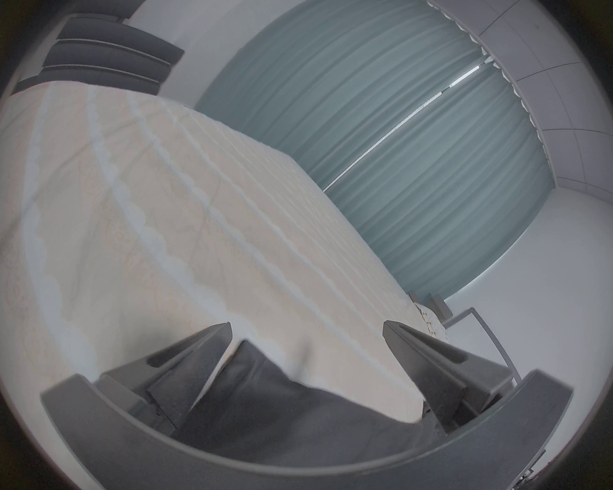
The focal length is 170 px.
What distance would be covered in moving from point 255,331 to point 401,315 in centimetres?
60.7

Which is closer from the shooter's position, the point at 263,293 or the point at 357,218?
the point at 263,293

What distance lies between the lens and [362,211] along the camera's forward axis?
1296 mm

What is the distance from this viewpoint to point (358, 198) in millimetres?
1270

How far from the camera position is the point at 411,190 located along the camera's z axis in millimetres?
1163

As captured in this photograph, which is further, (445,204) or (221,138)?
(445,204)

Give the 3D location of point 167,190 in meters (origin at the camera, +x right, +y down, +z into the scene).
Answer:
(-0.130, -0.051, 0.122)

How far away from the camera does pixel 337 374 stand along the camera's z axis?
0.138 meters

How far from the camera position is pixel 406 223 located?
126.6 cm

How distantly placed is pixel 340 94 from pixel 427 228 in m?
1.322

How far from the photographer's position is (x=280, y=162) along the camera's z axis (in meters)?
0.637

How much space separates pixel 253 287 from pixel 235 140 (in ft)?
1.428

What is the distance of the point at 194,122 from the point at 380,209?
1.317m

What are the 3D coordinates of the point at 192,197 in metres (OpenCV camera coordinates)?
(-0.116, -0.048, 0.144)

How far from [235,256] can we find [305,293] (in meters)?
0.092

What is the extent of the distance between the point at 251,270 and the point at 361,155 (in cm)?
132.5

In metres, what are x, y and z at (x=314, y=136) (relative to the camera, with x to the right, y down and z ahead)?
(0.067, -0.861, 1.165)

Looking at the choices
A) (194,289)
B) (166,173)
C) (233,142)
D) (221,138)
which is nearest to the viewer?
(194,289)

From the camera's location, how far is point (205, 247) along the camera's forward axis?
0.406 feet

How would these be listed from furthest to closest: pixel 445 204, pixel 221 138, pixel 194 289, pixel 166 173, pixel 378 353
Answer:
pixel 445 204 → pixel 221 138 → pixel 378 353 → pixel 166 173 → pixel 194 289

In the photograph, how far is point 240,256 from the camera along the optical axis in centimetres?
15.0

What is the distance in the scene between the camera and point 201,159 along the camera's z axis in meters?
0.198

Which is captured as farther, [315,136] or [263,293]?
[315,136]
